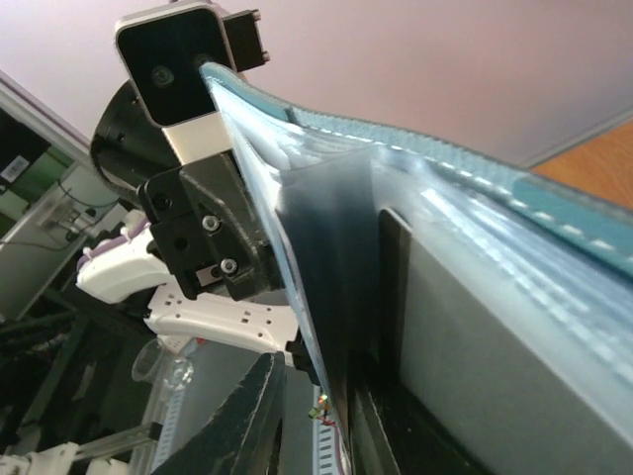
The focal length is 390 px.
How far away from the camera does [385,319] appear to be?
85 millimetres

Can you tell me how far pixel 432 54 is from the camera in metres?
0.543

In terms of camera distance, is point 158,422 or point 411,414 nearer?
point 411,414

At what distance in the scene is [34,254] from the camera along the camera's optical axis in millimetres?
796

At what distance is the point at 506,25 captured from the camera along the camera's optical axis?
516mm

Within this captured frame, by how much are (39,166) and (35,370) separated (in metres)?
2.545

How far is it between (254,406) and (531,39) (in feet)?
2.067

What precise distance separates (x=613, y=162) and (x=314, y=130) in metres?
0.603

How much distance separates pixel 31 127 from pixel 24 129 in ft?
0.299

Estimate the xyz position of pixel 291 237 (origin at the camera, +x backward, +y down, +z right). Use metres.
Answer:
(-0.067, 0.000, -0.004)

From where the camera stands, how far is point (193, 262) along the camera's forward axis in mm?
195

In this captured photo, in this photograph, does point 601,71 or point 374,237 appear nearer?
point 374,237

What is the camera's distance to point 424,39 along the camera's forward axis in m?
0.529

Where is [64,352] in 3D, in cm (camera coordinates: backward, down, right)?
(-275.2, 84.4, -178.1)

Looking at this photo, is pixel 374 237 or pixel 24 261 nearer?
pixel 374 237

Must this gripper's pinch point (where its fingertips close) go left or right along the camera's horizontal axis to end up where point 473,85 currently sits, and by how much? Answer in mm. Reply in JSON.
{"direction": "right", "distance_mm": 235}

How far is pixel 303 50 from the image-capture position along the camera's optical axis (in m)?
0.543

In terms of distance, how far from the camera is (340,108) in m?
0.601

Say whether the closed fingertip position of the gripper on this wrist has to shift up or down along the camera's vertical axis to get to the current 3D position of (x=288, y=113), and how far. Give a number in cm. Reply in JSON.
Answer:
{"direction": "up", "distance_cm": 5.6}

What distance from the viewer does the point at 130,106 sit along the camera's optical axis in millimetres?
231

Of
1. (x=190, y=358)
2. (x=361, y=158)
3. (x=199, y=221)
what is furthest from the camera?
(x=190, y=358)

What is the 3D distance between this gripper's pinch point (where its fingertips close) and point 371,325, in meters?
0.019

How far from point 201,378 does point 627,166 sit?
793 millimetres

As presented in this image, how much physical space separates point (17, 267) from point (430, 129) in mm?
852

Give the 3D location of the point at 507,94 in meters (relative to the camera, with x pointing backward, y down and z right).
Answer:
(-0.579, -0.210, 0.292)

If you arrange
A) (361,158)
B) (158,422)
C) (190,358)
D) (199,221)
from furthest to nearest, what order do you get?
1. (190,358)
2. (158,422)
3. (199,221)
4. (361,158)

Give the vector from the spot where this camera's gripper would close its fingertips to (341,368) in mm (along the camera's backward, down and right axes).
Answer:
(-1, -1, 6)
